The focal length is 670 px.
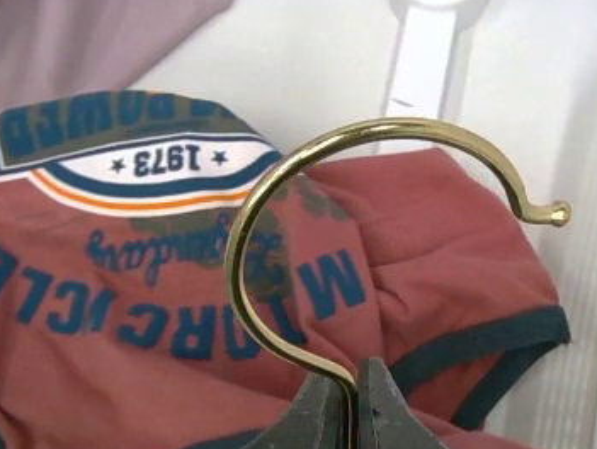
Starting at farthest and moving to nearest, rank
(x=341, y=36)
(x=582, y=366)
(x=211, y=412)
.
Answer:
(x=341, y=36) > (x=582, y=366) > (x=211, y=412)

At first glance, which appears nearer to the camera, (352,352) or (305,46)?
(352,352)

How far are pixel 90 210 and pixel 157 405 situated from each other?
100 millimetres

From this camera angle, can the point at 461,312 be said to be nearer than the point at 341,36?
Yes

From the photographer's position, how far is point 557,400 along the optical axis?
32.8 centimetres

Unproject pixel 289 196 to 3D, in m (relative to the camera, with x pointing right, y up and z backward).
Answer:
(-0.003, 0.013, -0.318)

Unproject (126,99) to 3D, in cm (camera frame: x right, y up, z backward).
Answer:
(-8.4, 6.1, -34.8)

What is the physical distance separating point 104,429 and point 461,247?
0.19 metres

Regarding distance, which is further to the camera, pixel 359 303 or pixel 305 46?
pixel 305 46

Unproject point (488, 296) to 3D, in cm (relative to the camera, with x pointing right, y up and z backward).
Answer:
(8.9, -3.4, -30.3)

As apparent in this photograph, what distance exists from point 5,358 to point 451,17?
0.30 meters

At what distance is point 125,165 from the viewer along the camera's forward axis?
1.105 feet

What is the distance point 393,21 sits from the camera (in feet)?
1.37

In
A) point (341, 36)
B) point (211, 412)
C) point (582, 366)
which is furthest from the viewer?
point (341, 36)

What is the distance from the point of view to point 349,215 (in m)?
0.33

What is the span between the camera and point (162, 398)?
304 millimetres

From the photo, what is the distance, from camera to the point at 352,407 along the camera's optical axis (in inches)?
4.39

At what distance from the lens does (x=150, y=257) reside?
1.080 feet

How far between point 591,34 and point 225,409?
0.31m

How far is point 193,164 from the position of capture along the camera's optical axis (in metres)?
0.33

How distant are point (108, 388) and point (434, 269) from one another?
0.16 metres

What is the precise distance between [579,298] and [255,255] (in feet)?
0.57

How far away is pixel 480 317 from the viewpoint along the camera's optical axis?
11.95 inches
